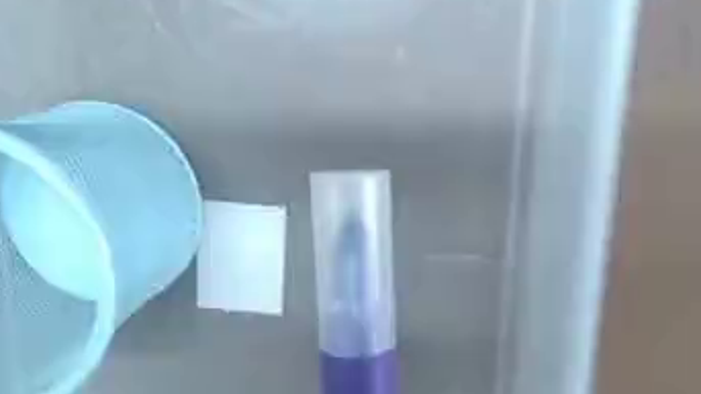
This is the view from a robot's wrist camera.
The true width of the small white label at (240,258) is 3 cm.
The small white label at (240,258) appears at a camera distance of 32 cm.
